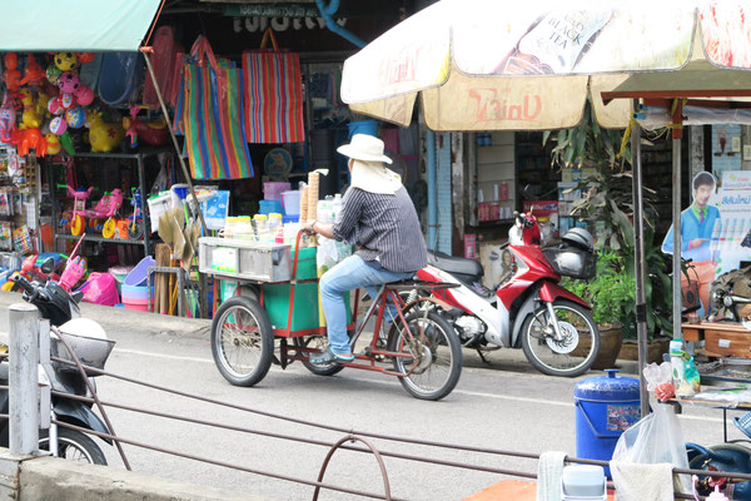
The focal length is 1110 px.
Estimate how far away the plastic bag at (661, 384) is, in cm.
542.2
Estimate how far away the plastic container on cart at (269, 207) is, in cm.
1327.3
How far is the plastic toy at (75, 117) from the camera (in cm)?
1377.3
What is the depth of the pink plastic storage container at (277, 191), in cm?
1352.3
